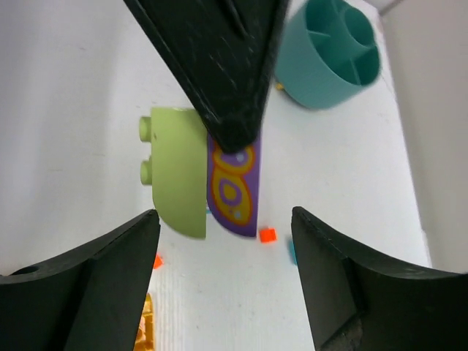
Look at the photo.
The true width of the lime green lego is 24 mm.
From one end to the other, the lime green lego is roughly 44 mm.
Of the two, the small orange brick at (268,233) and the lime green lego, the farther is the small orange brick.
